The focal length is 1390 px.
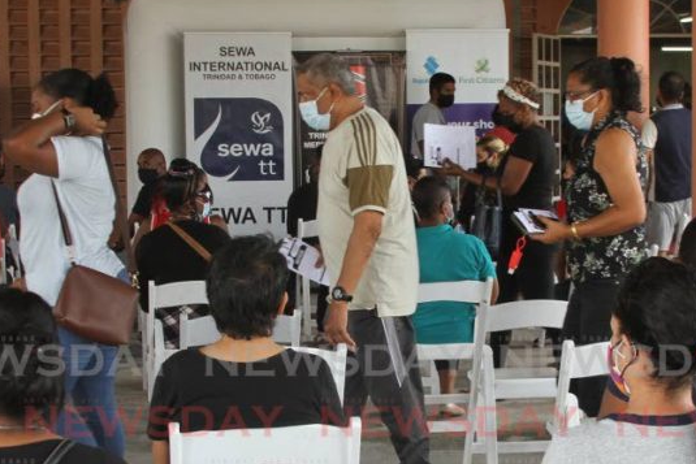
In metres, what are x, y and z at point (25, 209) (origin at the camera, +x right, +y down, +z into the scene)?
(-1.04, -0.07, 4.54)

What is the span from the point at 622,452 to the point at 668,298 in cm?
42

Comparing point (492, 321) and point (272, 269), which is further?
point (492, 321)

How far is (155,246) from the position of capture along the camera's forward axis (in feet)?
21.5

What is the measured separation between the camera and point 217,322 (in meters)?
3.63

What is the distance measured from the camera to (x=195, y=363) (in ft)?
11.7

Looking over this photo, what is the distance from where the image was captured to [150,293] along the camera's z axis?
617cm

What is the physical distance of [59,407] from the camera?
2688 millimetres

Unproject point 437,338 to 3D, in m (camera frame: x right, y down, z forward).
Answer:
(0.39, 0.47, 6.06)

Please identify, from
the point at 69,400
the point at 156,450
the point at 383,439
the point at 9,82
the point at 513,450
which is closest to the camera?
the point at 156,450

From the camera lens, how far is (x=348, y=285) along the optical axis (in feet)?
15.0

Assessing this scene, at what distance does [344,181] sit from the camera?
4.69m

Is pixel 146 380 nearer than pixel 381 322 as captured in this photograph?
No

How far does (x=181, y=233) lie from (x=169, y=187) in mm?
219

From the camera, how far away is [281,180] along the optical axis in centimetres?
1197

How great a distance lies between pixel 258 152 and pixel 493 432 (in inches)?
269

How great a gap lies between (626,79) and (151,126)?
7.57 m

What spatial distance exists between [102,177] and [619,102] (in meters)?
1.73

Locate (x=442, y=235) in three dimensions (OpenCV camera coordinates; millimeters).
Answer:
(438, 18, 6416)

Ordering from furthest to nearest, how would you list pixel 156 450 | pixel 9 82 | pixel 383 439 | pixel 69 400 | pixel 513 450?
pixel 9 82
pixel 383 439
pixel 513 450
pixel 69 400
pixel 156 450

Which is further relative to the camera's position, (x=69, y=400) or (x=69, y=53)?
(x=69, y=53)

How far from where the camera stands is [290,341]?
5.41 metres

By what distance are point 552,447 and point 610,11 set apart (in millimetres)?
9089
